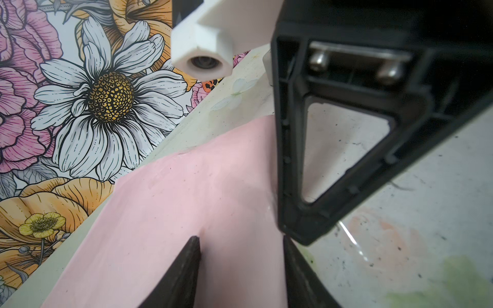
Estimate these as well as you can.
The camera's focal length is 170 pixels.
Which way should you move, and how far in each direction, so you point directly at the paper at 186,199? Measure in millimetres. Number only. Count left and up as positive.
[37, 2]

